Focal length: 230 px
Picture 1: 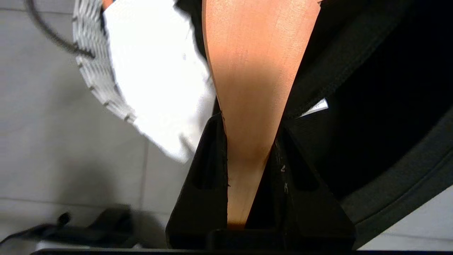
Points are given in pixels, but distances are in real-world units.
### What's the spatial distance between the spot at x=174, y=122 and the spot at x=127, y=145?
I'd say 15.8 in.

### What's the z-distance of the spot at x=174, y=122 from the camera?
Approximately 13.9 in.

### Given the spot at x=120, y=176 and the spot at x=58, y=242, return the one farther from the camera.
I think the spot at x=120, y=176.

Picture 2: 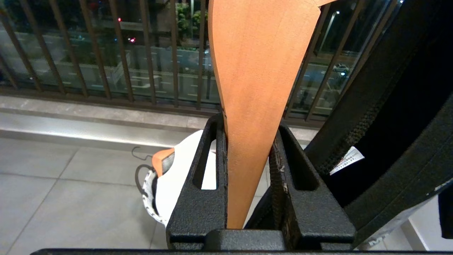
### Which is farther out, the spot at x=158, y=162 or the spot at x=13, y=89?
I'd go with the spot at x=13, y=89.

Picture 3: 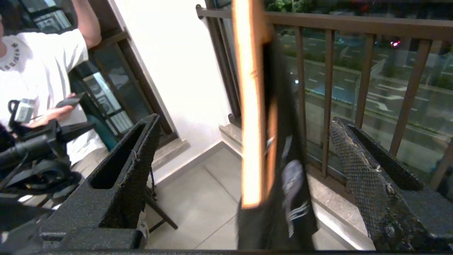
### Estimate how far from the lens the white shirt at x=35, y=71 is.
Depth: 35.4 in.

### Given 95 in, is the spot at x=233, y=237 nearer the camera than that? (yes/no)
yes

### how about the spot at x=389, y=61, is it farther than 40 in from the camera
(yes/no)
no

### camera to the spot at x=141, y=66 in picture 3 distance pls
Somewhere near 51.9 in.

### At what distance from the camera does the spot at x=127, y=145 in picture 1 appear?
The spot at x=127, y=145 in picture 1 sits about 26.8 in away.

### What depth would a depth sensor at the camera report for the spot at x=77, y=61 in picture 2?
Depth: 44.0 in.

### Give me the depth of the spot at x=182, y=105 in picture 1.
Around 13.7 in.

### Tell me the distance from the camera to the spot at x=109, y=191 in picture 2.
47.5 in, roughly.

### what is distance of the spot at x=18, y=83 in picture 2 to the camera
The camera is 48.2 in from the spot at x=18, y=83 in picture 2.

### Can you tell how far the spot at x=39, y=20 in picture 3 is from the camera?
The camera is 41.6 in from the spot at x=39, y=20 in picture 3.

